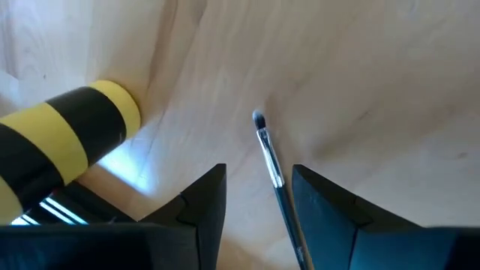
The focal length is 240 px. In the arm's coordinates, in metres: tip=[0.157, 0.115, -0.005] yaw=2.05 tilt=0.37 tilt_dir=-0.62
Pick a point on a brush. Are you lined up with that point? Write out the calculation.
Brush: at (270, 160)
Going straight down, the gripper lands at: (266, 165)
Error right in the image ≈ 0.001 m
Error up in the image ≈ 0.003 m
Image right, in the arm's axes = (cos(yaw), sin(yaw)) = (cos(2.05), sin(2.05)) = (-0.461, 0.887)
Image up, in the arm's axes = (-sin(yaw), cos(yaw)) = (-0.887, -0.461)
Move = error right · image right + error up · image up = 0.001 · (-0.461, 0.887) + 0.003 · (-0.887, -0.461) = (-0.003, 0.000) m
Target = tip + move = (0.157, 0.115) + (-0.003, 0.000) = (0.154, 0.115) m
Distance to move = √((-0.003)² + 0.000²) = 0.003 m
Lined up (within 0.02 m)? 0.003 < 0.02, so yes
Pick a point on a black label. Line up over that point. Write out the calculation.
Black label: at (88, 121)
Going straight down, the gripper lands at: (266, 165)
Error right in the image ≈ -0.074 m
Error up in the image ≈ 0.023 m
Image right, in the arm's axes = (cos(yaw), sin(yaw)) = (cos(2.05), sin(2.05)) = (-0.461, 0.887)
Image up, in the arm's axes = (-sin(yaw), cos(yaw)) = (-0.887, -0.461)
Move = error right · image right + error up · image up = -0.074 · (-0.461, 0.887) + 0.023 · (-0.887, -0.461) = (0.014, -0.076) m
Target = tip + move = (0.157, 0.115) + (0.014, -0.076) = (0.171, 0.039) m
Distance to move = √(0.014² + (-0.076)²) = 0.077 m
Already lined up (within 0.02 m)? 0.077 ≥ 0.02, so no
